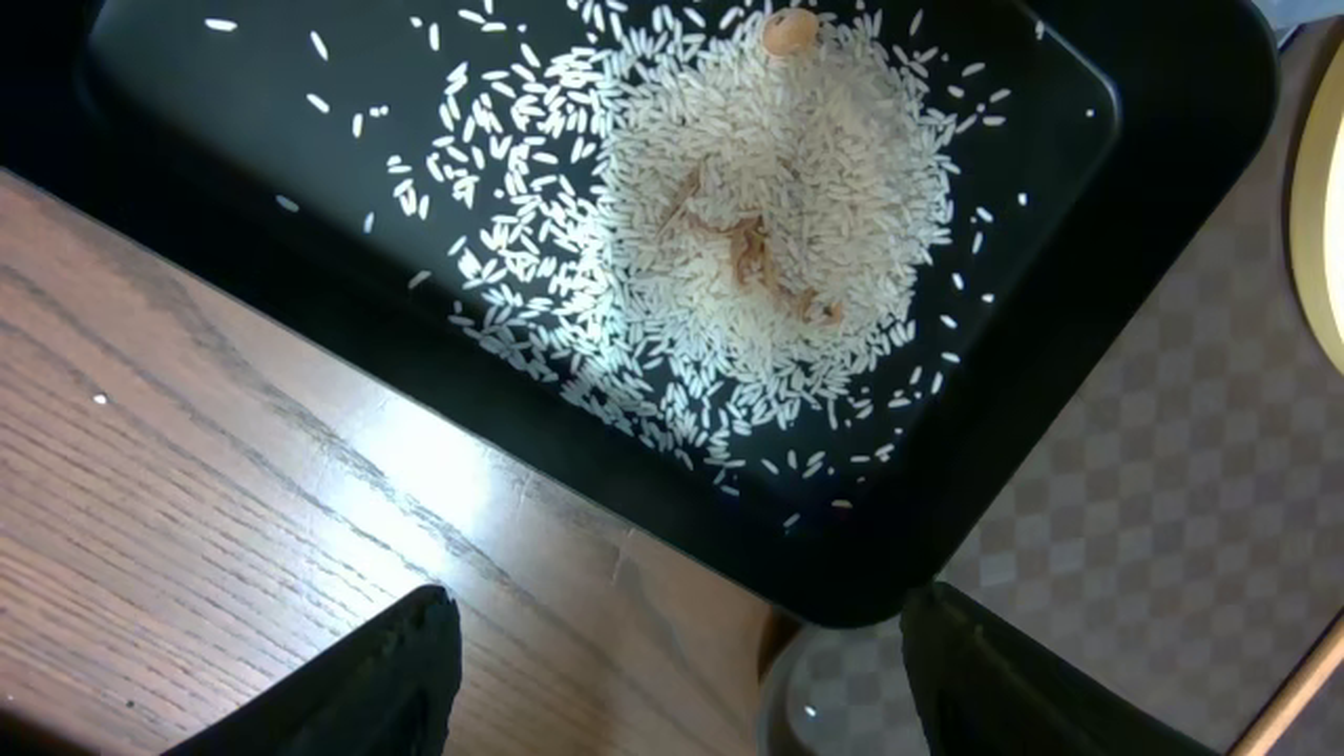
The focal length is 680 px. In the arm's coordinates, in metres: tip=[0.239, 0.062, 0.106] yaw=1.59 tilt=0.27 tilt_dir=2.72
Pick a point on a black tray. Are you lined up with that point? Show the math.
Black tray: pixel (1183, 55)
Spot straight below the gripper: (628, 411)
Offset right in the picture ~ 0.144 m
Offset up in the picture ~ 0.101 m
Picture right, in the arm's axes = (cos(yaw), sin(yaw)) = (cos(1.59), sin(1.59)) = (-0.019, 1.000)
Picture up, in the arm's axes = (-sin(yaw), cos(yaw)) = (-1.000, -0.019)
Move = offset right * picture right + offset up * picture up = 0.144 * (-0.019, 1.000) + 0.101 * (-1.000, -0.019) = (-0.104, 0.142) m
Goal = tip + move = (0.239, 0.062) + (-0.104, 0.142) = (0.135, 0.204) m
Length of the move = sqrt((-0.104)**2 + 0.142**2) = 0.176 m
Lined up (within 0.02 m)? 0.176 >= 0.02, so no
